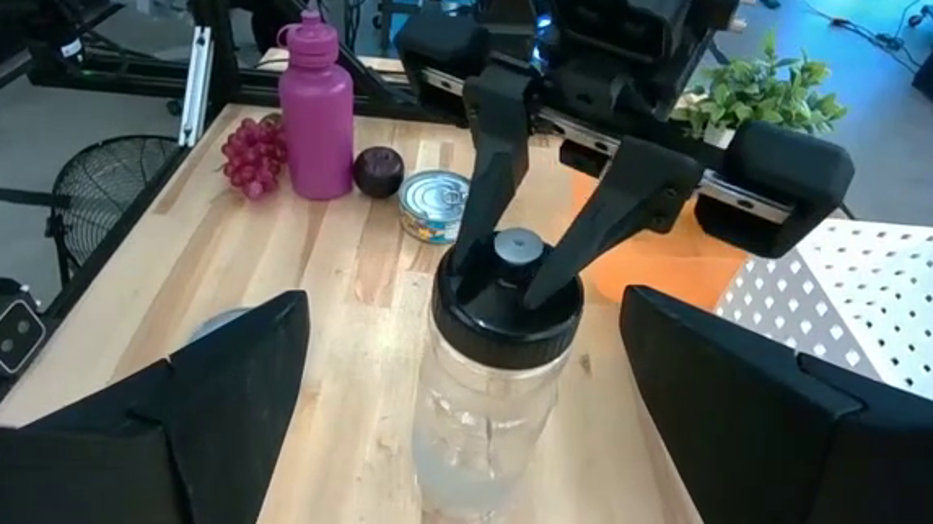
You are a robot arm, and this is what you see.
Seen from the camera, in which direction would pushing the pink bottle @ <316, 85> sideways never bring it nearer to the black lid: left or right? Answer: left
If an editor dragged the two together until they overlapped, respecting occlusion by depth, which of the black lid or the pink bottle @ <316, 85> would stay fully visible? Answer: the black lid
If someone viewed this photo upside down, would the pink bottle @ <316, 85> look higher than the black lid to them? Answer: no
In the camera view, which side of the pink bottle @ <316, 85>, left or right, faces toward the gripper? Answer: right
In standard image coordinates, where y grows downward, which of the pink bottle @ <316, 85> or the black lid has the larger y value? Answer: the black lid
